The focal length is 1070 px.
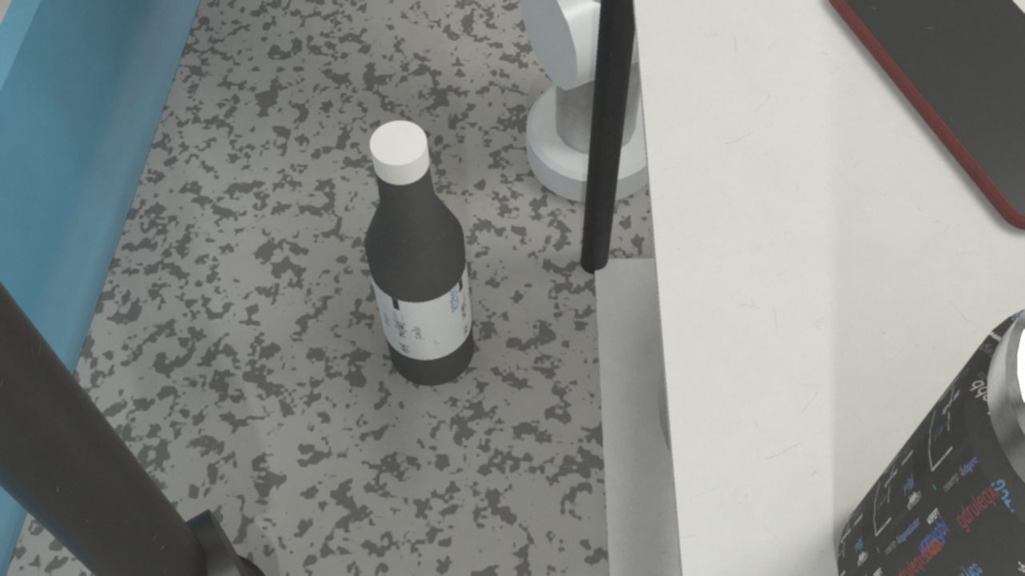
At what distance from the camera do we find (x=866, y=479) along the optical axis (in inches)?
14.87

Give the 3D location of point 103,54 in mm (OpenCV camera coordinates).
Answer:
(-317, -182, 834)

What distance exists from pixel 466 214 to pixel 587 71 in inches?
6.81

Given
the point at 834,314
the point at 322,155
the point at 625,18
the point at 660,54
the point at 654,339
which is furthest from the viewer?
the point at 322,155

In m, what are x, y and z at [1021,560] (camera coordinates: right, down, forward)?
(0.118, 0.063, 0.248)

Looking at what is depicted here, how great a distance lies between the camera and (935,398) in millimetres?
393

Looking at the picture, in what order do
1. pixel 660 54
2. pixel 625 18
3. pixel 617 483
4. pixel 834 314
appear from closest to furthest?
pixel 834 314, pixel 660 54, pixel 625 18, pixel 617 483

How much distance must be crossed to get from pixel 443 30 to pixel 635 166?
9.24 inches

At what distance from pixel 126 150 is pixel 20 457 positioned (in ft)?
1.744

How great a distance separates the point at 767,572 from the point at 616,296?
427 mm

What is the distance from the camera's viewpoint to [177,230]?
32.28 inches

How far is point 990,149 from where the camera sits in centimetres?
44.2

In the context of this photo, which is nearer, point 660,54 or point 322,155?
point 660,54

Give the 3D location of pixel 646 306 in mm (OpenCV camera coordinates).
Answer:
(97, 13, 774)

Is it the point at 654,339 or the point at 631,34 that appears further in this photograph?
the point at 654,339

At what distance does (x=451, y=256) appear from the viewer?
2.077 ft

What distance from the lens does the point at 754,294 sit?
41.7 cm

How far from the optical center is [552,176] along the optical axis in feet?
2.672

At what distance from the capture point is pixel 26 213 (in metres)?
0.735

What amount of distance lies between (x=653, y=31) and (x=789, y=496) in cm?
22.4

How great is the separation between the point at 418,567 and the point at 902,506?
1.442ft

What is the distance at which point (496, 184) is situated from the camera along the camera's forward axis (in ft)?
2.752
